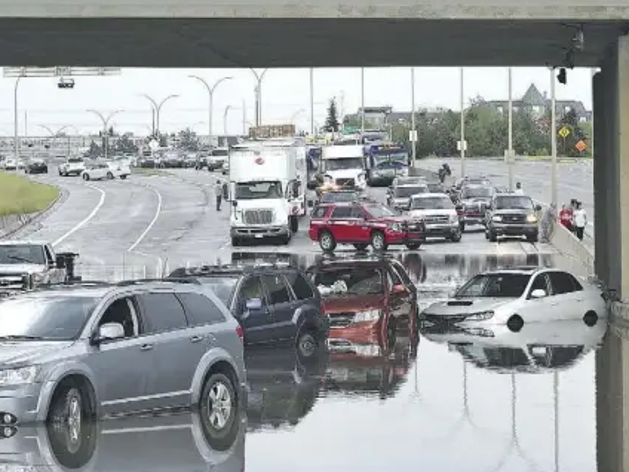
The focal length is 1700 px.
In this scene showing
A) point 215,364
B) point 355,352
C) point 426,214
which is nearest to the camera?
point 215,364

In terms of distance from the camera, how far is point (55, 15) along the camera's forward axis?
1268 inches

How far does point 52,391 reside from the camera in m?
16.2

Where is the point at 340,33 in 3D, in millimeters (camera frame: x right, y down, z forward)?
(553, -4311, 36167)

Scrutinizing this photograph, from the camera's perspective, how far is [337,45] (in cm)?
3951

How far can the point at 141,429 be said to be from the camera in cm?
1712

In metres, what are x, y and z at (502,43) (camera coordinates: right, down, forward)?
(4.37, -4.48, 39.46)

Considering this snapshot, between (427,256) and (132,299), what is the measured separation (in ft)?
142

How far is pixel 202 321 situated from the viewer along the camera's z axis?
18480 mm

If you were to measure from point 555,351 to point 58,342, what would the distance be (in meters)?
13.2

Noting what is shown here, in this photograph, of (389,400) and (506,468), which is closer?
(506,468)

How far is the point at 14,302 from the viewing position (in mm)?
18385

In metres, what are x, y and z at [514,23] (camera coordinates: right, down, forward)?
(3.96, -4.23, 33.60)

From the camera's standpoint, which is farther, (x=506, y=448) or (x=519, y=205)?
(x=519, y=205)

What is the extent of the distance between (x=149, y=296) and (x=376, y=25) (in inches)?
673

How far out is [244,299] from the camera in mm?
24947

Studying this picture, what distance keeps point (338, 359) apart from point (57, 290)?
859 centimetres

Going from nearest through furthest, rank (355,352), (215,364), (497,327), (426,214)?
(215,364) → (355,352) → (497,327) → (426,214)

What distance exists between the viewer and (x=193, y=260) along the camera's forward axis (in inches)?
2348

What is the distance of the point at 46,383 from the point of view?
16.2m

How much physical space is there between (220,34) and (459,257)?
25.3m

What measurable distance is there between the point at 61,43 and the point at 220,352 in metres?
22.2

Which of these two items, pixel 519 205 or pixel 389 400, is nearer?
pixel 389 400
